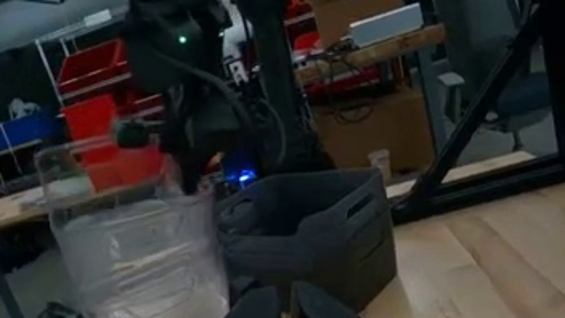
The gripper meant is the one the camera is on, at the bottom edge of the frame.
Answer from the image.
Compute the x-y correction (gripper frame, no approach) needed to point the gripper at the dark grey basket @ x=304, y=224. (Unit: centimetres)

Right 4.8 centimetres; down 13.1 centimetres.

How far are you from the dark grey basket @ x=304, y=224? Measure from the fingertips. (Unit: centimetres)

42.8 centimetres.

